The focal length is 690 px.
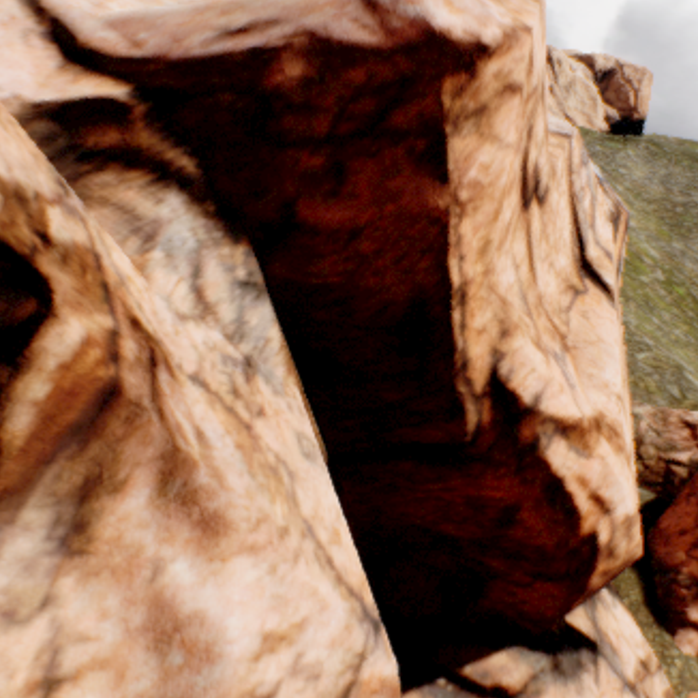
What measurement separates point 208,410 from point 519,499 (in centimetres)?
449

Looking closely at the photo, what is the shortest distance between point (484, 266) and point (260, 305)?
263 cm

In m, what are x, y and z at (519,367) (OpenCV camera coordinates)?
(2.03, 0.20, 7.94)

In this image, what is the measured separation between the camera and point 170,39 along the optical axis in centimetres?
651

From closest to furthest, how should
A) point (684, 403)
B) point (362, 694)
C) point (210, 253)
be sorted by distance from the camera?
point (362, 694), point (210, 253), point (684, 403)

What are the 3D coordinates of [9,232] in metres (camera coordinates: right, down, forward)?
(-1.86, -0.66, 3.93)

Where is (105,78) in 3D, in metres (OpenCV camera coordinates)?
(-2.18, -2.48, 6.34)

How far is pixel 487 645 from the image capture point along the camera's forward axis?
9.54 metres

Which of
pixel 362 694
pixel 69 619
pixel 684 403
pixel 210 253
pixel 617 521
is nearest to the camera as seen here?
pixel 69 619

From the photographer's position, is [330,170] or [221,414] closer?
[221,414]

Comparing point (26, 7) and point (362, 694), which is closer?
point (362, 694)

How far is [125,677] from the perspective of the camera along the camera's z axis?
4.28 metres

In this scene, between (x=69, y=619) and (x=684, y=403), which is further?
(x=684, y=403)

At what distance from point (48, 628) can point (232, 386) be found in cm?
221

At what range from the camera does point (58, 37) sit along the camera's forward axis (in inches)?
258

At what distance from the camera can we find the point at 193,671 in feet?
14.9

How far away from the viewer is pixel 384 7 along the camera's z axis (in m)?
6.11

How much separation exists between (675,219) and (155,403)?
68.5 meters

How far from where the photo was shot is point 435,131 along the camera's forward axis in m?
6.19

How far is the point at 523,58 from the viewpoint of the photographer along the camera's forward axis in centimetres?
662

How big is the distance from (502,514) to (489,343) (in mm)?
2212

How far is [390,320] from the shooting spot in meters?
7.07

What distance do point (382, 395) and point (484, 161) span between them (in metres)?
2.74
